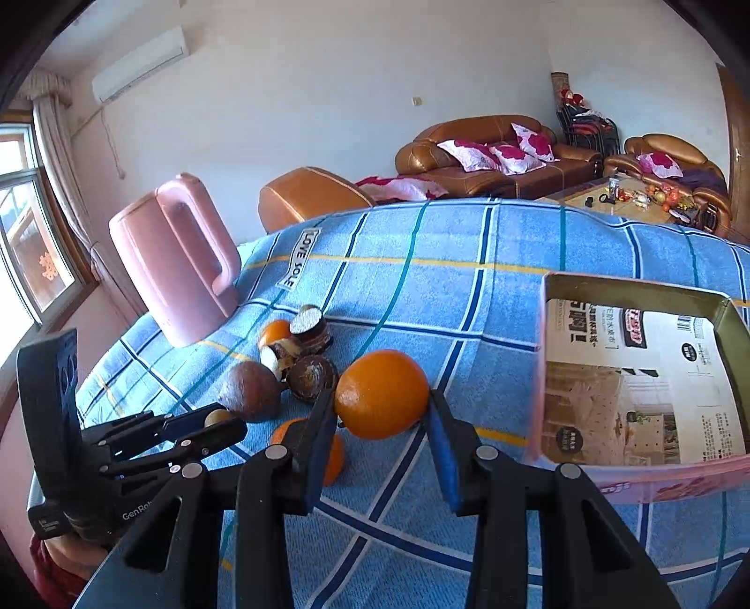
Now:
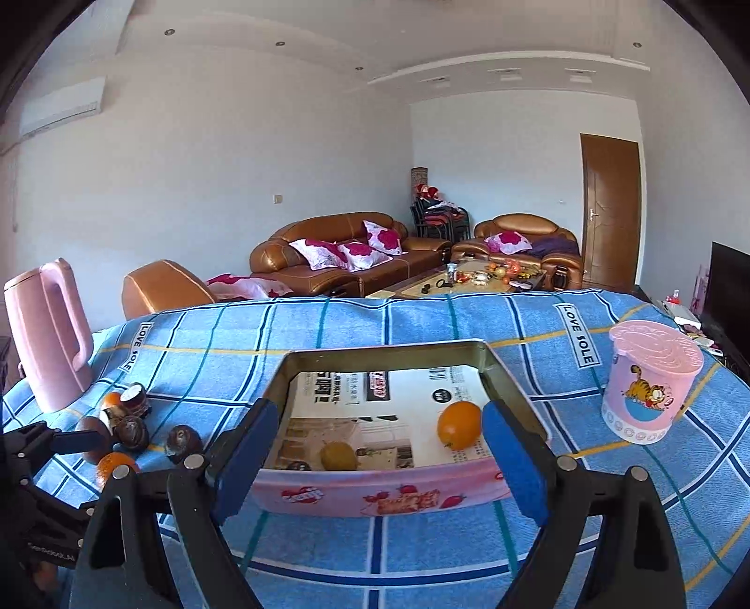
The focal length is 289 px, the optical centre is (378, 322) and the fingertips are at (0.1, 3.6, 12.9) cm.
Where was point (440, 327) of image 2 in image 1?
[683, 266]
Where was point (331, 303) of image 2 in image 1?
[569, 213]
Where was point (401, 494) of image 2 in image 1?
[688, 485]
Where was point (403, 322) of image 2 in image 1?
[649, 251]
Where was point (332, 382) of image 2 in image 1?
[586, 315]
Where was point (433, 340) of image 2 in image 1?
[680, 282]
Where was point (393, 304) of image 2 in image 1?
[634, 226]
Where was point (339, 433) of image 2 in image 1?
[607, 388]
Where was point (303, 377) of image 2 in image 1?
[554, 306]
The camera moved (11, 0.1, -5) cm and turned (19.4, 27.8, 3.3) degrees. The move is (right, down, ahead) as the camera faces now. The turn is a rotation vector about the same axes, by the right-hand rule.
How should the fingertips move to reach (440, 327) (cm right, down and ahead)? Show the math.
Match in image 1: (683, 266)
Lens distortion: too large to triangulate
Depth ≈ 32.3 cm
Right of the camera ≈ 7.1 cm
Down from the camera ≈ 0.5 cm
From the fingertips = (right, down, depth) - fingertips = (7.1, 0.5, 32.3) - (0.1, 3.6, 12.9) = (7.0, -3.1, 19.4) cm
Between the fingers? no
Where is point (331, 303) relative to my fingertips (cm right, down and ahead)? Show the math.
Match in image 1: (569, 213)
Lens distortion: too large to triangulate
Depth ≈ 35.8 cm
Right of the camera = (x - centre x) · depth / focal length = (331 - 378) · 35.8 / 289 = -5.8 cm
Down from the camera = (y - centre y) · depth / focal length = (303 - 322) · 35.8 / 289 = -2.4 cm
From the fingertips = (right, down, depth) - fingertips = (-5.8, -2.4, 35.8) - (0.1, 3.6, 12.9) = (-5.9, -6.0, 22.9) cm
Between the fingers? no
